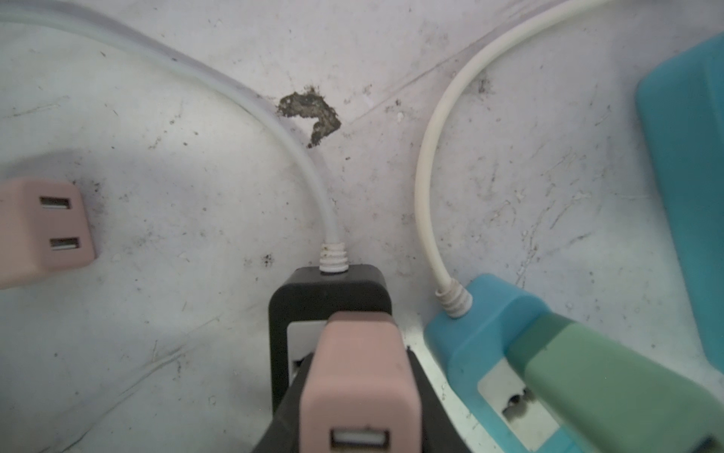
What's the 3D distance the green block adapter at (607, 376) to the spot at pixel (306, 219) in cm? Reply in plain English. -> Straight line: 11.8 cm.
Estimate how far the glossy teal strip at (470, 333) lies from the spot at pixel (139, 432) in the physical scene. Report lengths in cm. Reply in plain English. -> roughly 17.1 cm
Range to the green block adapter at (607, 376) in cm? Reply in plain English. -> Approximately 6.7 cm.
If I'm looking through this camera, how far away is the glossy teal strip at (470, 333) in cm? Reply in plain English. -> I'd estimate 10.3 cm.
